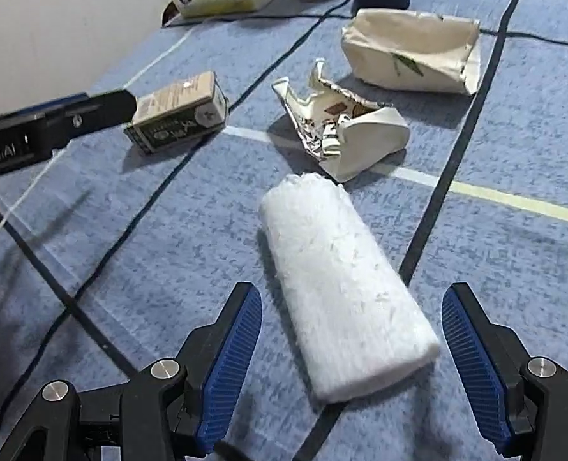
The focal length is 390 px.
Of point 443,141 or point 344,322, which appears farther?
point 443,141

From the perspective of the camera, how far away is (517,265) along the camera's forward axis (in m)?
0.144

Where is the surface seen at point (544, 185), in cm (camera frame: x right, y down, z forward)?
(12.4, -2.0, 15.8)

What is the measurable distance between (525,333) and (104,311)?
207 mm

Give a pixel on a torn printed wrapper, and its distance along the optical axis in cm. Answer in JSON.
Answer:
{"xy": [337, 132], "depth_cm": 19.3}

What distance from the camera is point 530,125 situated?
181 millimetres

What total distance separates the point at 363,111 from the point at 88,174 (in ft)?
0.733

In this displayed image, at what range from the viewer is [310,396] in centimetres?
14.5

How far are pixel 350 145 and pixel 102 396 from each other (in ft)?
0.513

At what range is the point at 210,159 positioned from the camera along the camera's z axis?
0.817ft

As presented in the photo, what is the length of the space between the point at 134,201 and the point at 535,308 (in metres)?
0.237

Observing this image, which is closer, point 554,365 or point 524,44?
point 554,365

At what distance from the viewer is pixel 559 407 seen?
58 millimetres

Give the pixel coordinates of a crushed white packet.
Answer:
[415, 52]

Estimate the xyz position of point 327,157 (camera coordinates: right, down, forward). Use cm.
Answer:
(2.1, -3.7, 19.3)

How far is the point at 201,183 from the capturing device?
0.780 feet

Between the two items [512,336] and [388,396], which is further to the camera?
[388,396]

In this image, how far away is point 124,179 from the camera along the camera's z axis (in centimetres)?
26.8

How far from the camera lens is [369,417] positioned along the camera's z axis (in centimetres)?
13.2

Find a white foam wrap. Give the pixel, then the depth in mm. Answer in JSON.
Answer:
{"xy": [345, 288], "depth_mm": 146}
